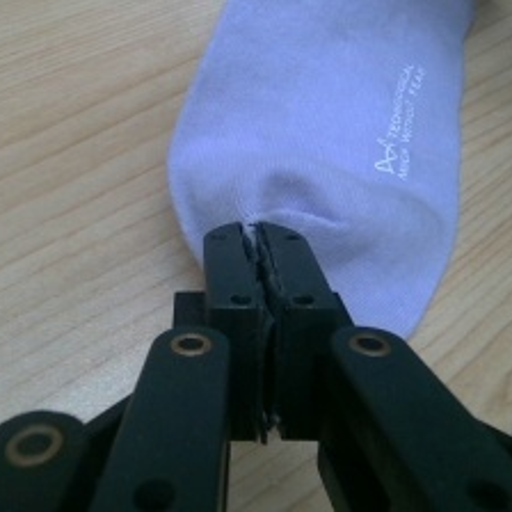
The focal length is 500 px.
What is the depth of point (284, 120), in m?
0.134
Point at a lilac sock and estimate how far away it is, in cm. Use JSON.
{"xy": [337, 110], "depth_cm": 13.8}
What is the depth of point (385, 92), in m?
0.143
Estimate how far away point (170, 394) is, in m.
0.062
